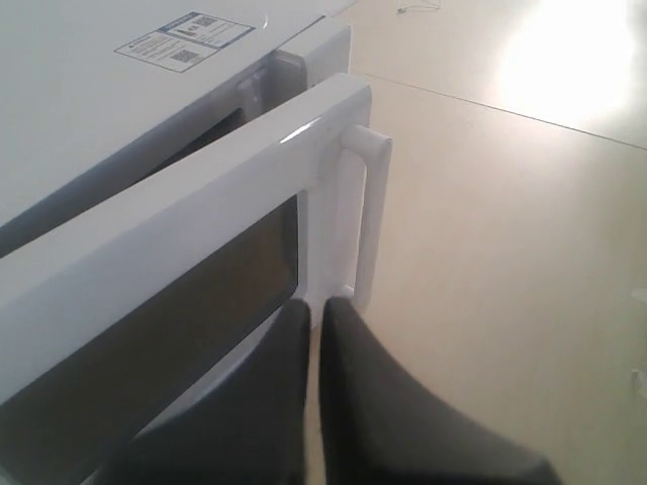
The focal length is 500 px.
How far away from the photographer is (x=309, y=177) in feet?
1.109

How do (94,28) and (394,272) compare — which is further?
(394,272)

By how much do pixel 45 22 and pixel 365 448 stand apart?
442 millimetres

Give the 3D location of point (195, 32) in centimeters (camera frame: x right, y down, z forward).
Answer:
(-9.6, -14.2, 38.1)

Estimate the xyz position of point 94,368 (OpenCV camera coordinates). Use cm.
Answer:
(-12.2, 8.0, 27.1)

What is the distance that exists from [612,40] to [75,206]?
103.7 cm

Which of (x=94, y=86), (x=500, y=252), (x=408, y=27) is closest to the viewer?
(x=94, y=86)

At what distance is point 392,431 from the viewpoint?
0.062 metres

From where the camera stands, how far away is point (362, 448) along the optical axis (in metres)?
0.063

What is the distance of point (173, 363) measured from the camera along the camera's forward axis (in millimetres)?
334

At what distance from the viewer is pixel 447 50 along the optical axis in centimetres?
95.7

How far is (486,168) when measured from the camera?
2.251ft

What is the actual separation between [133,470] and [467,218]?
1.966ft

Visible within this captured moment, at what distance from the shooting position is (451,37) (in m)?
0.993

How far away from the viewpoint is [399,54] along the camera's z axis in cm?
94.7

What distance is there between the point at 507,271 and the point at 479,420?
0.181 meters

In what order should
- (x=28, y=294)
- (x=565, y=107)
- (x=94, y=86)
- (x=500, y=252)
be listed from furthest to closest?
(x=565, y=107)
(x=500, y=252)
(x=94, y=86)
(x=28, y=294)

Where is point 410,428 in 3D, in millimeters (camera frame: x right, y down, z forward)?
(11, 26, 63)

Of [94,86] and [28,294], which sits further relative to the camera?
[94,86]

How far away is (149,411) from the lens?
334 mm

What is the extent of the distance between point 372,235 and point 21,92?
0.859 feet

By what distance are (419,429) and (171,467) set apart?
0.098ft

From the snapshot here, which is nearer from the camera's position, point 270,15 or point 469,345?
point 270,15
